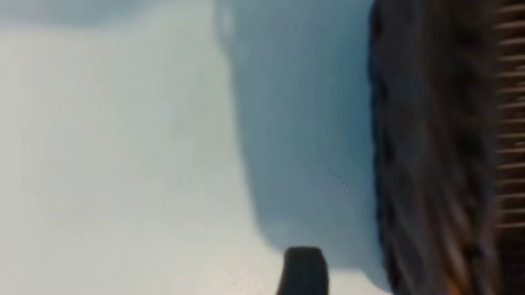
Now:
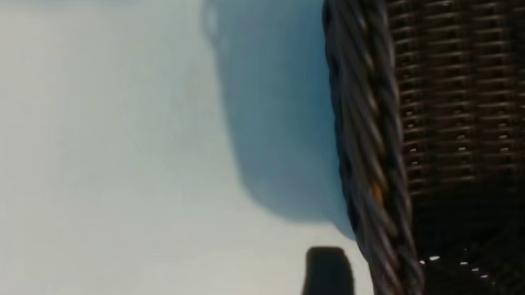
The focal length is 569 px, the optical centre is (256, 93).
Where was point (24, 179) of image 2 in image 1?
out of view
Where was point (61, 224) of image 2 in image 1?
[23, 269]
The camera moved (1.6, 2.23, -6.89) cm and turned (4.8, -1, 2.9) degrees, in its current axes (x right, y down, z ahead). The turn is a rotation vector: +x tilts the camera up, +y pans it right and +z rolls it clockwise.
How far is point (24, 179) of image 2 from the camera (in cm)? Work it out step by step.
Match in image 1: out of view, so can't triangulate
Depth by eye ≈ 26.5 cm
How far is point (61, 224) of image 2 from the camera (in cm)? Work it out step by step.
Match in image 1: (23, 269)
Lens distortion: small
Without the rotation = (23, 269) rotated by (-4.8, 1, -2.9) degrees = (38, 333)
Parallax in y = 333 − 224 = 109 px
Pixels from centre = 333 − 93 = 240 px
Depth = (focal length × move down − pixels from centre × move ahead) / parallax = (569 × 2.23 − 240 × (-6.89)) / 109 = (1268.87 − (-1653.6)) / 109 = 2922.47 / 109 = 26.8 cm
